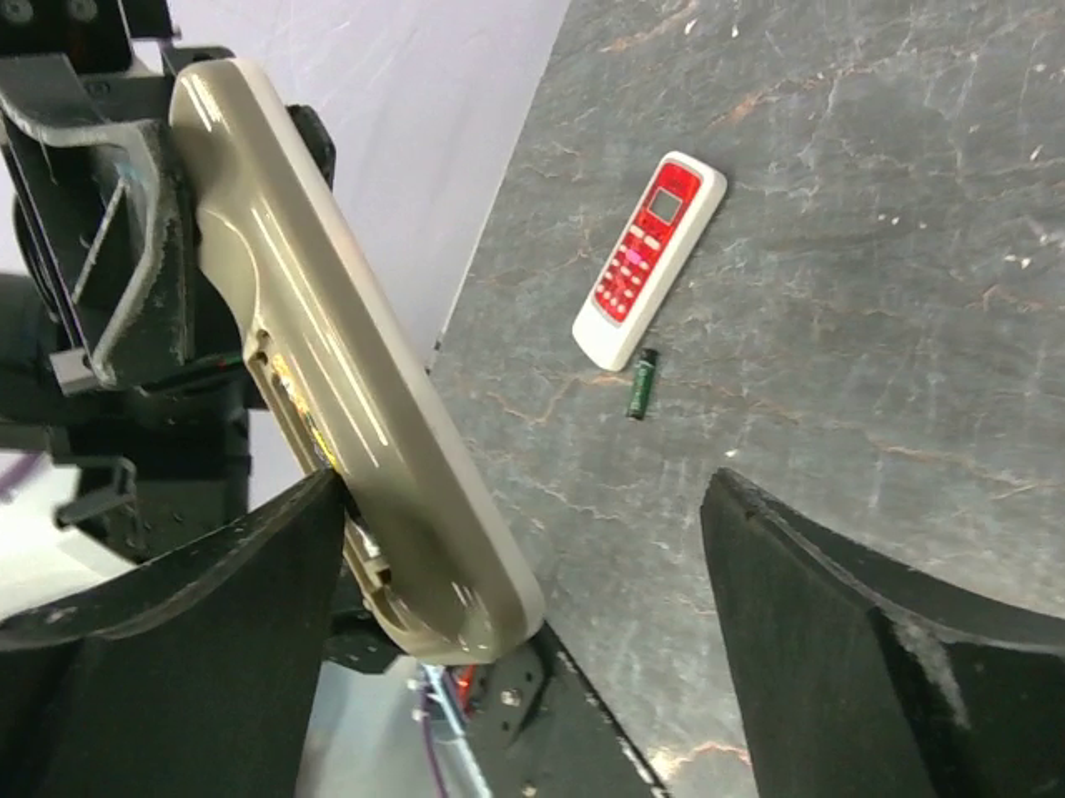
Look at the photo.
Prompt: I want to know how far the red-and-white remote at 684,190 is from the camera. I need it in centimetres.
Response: Close to 41.1cm.

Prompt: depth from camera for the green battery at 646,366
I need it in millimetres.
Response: Maybe 427mm.

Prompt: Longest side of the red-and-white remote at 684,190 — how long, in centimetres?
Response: About 13.1cm.

